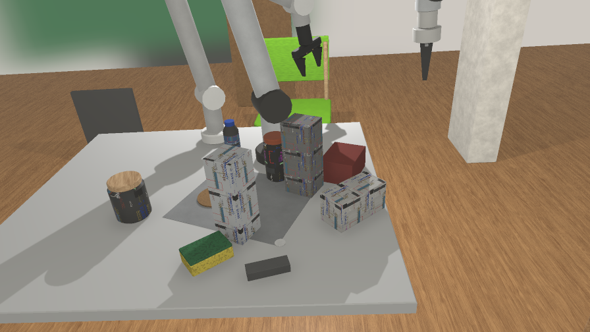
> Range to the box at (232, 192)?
roughly 78.3 centimetres
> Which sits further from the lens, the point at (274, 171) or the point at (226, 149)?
the point at (274, 171)
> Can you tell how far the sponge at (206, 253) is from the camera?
roughly 78.2 centimetres
